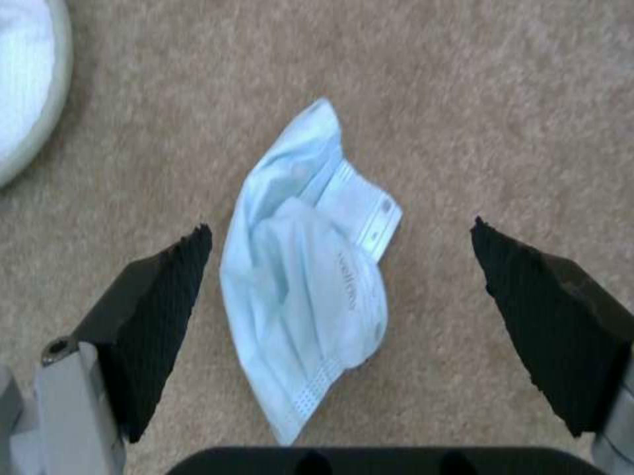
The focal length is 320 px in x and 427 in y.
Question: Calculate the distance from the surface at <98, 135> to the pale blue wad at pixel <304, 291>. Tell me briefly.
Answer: roughly 160 mm

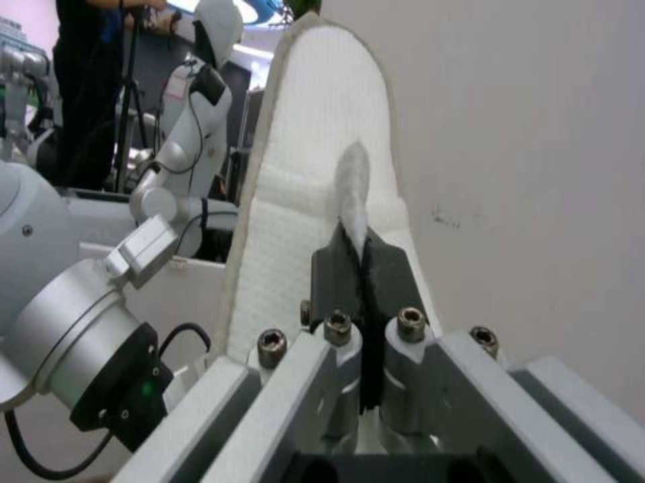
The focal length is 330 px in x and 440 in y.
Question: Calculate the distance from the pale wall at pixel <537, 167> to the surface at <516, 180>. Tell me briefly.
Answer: roughly 65 mm

